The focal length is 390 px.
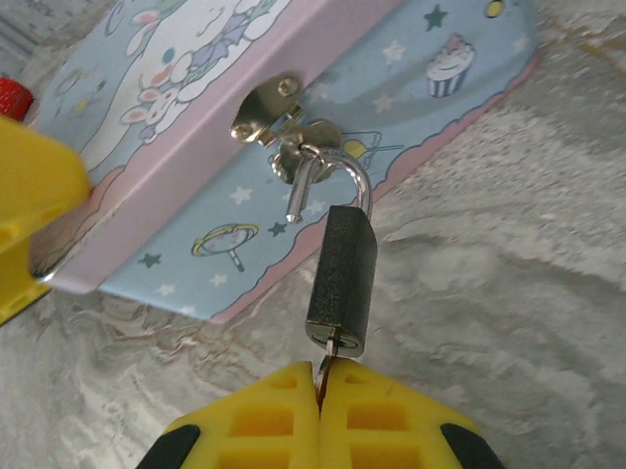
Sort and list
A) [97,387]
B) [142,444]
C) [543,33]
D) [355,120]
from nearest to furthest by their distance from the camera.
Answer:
1. [355,120]
2. [543,33]
3. [142,444]
4. [97,387]

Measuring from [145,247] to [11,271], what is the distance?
65 mm

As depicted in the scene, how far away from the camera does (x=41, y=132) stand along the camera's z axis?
6.35 inches

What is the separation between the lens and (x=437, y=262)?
0.416ft

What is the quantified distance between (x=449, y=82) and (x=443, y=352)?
0.084m

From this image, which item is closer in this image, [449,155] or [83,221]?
[83,221]

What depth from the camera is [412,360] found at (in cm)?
11.9

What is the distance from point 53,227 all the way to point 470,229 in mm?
131

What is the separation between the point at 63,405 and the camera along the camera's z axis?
0.208m

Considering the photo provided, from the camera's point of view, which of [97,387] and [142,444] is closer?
[142,444]

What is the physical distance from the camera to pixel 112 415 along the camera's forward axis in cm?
18.3

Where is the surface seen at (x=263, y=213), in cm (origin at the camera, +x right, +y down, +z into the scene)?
(-1.6, -0.7, 12.9)

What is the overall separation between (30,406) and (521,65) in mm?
299

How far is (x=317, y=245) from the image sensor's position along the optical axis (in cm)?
15.3

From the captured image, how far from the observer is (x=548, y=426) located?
95mm

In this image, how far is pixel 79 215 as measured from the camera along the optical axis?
0.363 ft

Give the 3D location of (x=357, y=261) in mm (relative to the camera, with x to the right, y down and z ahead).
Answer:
(10, 6, 89)

